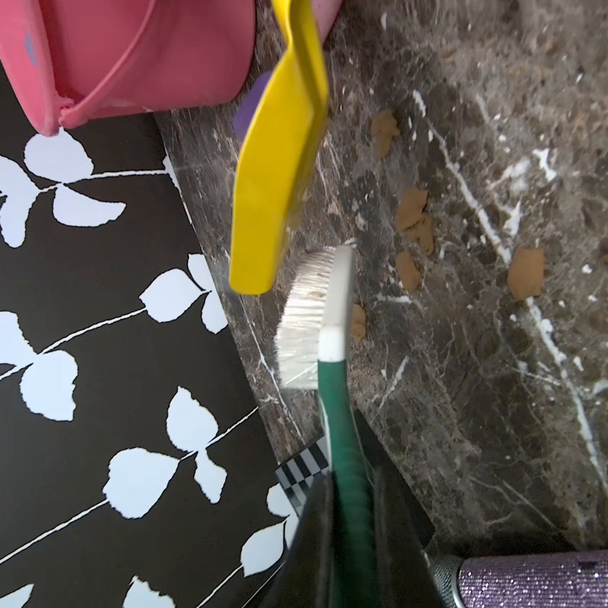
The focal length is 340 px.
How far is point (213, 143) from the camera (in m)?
0.446
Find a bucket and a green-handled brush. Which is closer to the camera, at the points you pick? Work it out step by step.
Bucket: pixel (96, 58), depth: about 23.9 cm
Green-handled brush: pixel (315, 324), depth: about 13.2 cm
Depths: 13.2 < 23.9
Answer: green-handled brush
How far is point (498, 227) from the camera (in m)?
0.222
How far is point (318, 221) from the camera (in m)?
0.344
